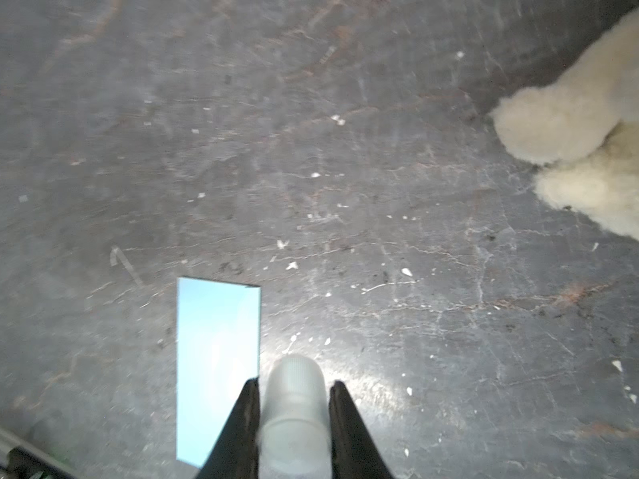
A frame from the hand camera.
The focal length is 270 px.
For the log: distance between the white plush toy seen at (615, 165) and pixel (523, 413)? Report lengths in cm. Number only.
18.8
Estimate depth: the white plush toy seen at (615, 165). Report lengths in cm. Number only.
18.1
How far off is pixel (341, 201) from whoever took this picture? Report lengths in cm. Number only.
26.5
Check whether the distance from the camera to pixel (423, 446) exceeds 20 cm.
Yes
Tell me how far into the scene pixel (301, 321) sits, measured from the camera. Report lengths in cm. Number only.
28.2
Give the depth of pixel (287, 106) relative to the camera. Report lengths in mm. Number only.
272
